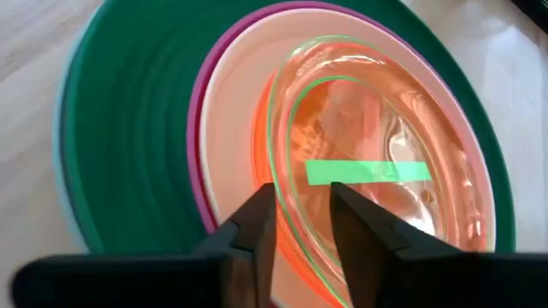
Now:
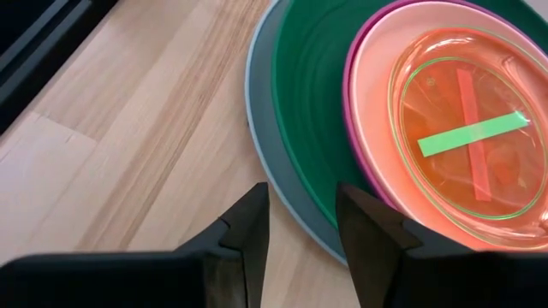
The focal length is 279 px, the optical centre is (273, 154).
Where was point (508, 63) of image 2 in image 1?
[415, 101]
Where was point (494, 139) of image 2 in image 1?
[391, 182]
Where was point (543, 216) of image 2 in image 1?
hidden
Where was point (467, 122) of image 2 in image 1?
[365, 157]
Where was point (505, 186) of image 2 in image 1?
hidden
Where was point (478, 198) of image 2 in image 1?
hidden
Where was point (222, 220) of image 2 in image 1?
on the gripper
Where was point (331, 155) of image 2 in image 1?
[183, 165]
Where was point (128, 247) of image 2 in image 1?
out of view
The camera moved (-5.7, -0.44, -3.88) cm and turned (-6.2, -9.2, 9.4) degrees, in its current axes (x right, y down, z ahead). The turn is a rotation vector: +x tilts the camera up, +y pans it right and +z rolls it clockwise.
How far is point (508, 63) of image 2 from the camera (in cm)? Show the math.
In image 1: (415, 101)
Lens distortion: small
With the camera's turn undone = (415, 101) rotated by (6.2, 9.2, -9.4) degrees = (468, 32)
Parallax in x = 468 - 508 = -40 px
Pixels from centre = 468 - 273 = 195 px
Depth = (focal length * move right - pixels from centre * move ahead) / parallax = (279 * (-5.7) - 195 * (-3.88)) / (-40) = (-1590.3 - (-756.6)) / (-40) = -833.7 / (-40) = 20.8 cm
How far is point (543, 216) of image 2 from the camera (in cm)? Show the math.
In image 1: hidden, so can't triangulate
Depth by eye ~ 16.9 cm
